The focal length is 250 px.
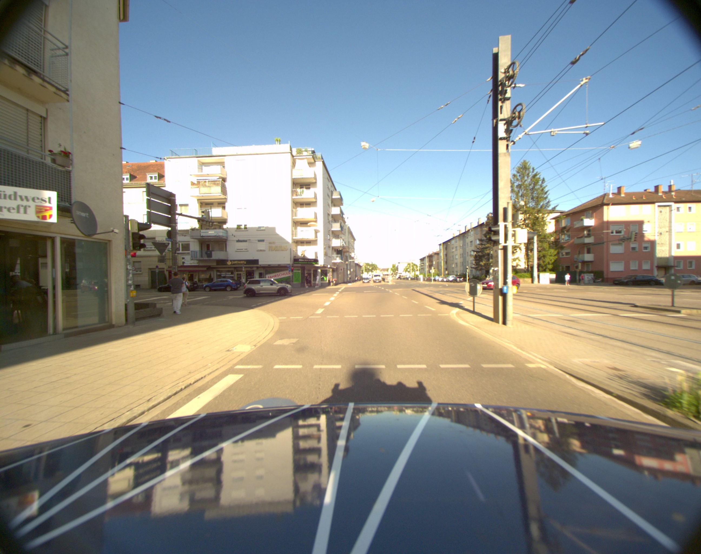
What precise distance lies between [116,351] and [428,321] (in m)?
8.55

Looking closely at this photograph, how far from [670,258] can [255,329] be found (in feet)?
192

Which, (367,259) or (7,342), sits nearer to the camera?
(7,342)

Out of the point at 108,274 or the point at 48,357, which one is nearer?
the point at 48,357

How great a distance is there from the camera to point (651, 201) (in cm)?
3642

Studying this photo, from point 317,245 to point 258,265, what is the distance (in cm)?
863

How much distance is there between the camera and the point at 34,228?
4736 mm

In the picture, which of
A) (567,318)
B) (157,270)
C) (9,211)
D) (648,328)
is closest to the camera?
(9,211)

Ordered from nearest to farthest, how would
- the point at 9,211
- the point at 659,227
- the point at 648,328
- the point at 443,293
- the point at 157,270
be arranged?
the point at 9,211
the point at 648,328
the point at 443,293
the point at 157,270
the point at 659,227

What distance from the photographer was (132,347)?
596 cm

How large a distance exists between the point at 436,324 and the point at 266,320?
251 inches

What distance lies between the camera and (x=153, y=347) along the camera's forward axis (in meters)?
5.99

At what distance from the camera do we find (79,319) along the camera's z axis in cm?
667

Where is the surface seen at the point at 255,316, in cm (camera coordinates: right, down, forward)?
(-423, 161, 1077)

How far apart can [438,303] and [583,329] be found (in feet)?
23.2

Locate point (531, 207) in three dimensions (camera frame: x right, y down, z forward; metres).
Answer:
(28.54, -11.50, 39.20)

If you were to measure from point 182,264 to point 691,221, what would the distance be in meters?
64.9

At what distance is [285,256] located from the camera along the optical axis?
33.0m

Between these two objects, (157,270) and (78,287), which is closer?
(78,287)

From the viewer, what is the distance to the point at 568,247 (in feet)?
143

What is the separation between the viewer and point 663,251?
122 feet

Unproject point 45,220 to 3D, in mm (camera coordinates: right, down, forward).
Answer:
(-5939, -1141, 4774)

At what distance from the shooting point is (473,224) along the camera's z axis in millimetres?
79471
